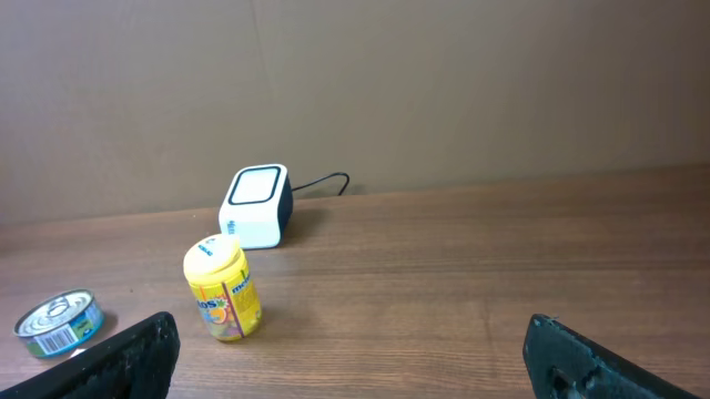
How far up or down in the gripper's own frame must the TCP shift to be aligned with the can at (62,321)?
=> down 8.0 inches
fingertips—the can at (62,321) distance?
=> 16.7 inches
